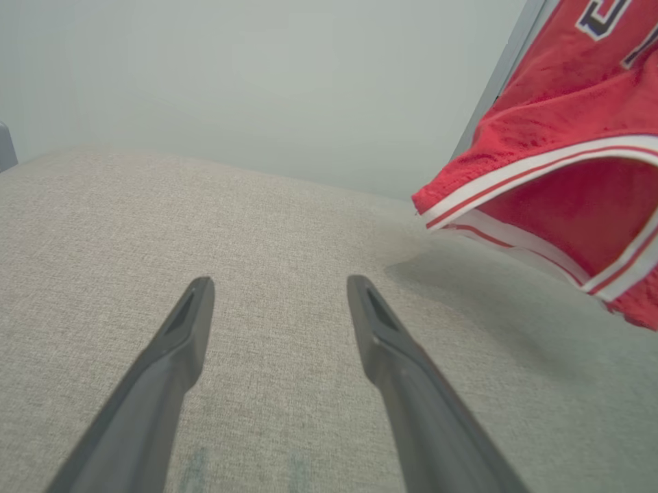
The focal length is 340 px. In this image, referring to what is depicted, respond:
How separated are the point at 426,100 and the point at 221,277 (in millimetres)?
574

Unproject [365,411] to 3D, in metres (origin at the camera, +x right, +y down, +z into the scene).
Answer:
(0.020, 0.092, 0.194)

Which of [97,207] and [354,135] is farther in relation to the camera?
[354,135]

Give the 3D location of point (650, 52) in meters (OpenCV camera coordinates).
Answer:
(0.196, -0.119, 0.215)

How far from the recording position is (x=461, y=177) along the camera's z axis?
0.258 metres

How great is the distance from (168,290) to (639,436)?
12.71 inches

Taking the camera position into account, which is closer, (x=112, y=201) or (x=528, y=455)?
(x=528, y=455)

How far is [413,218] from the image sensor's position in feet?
1.357

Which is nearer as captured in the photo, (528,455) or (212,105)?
(528,455)

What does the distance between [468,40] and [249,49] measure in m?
0.381

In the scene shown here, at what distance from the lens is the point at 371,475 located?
17.1 cm

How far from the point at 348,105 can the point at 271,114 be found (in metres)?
0.150

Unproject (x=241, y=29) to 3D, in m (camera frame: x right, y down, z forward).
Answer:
(-0.149, -0.375, 0.559)

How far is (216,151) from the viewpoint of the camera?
0.686 metres

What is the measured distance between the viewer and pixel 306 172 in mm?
725

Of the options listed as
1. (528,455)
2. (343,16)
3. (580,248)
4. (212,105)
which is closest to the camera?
(528,455)

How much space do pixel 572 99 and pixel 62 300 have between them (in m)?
0.353

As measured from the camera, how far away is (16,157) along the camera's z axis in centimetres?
65.9

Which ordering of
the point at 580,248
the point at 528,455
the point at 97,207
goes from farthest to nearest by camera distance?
the point at 97,207 > the point at 580,248 > the point at 528,455

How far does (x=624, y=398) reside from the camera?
25.6cm

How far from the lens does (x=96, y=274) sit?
21.8 centimetres

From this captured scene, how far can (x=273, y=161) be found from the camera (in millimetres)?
706

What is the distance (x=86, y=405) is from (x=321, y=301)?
6.05 inches
